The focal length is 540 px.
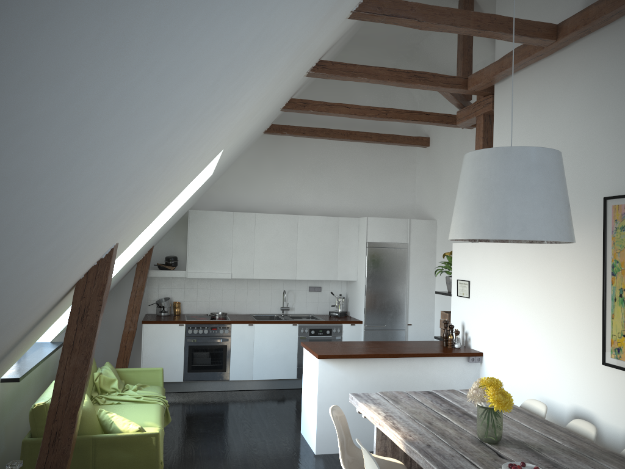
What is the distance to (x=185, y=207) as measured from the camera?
6.11 m

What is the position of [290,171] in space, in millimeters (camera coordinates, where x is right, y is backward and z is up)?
(-332, -8056, 940)

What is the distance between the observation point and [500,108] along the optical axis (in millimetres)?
5205

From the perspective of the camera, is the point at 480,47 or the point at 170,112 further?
the point at 480,47

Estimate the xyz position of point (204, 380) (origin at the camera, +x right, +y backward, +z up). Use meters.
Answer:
(-1.39, -6.96, -1.87)

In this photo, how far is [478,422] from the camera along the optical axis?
3146mm

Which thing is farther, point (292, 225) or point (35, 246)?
point (292, 225)

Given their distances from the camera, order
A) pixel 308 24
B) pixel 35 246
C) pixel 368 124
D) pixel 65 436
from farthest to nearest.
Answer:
pixel 368 124 > pixel 65 436 > pixel 308 24 > pixel 35 246

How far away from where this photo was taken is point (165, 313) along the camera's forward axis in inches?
290

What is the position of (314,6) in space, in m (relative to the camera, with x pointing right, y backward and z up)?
(0.01, -2.08, 0.87)

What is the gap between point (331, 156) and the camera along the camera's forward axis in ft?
26.9

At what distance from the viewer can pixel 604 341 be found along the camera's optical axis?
3790 mm

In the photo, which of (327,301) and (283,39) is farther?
(327,301)

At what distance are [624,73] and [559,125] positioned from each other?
68cm

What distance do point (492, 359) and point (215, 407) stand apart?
10.5ft

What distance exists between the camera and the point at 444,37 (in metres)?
6.97

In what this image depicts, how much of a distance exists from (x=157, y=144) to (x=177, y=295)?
627 cm

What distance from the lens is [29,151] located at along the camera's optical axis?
808 mm

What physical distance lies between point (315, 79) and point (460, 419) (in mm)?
5906

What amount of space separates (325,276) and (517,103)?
3.68 m

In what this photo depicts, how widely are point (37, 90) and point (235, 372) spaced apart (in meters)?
6.71

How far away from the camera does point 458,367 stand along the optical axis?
5316mm

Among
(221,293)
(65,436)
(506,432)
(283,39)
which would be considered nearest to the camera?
(283,39)
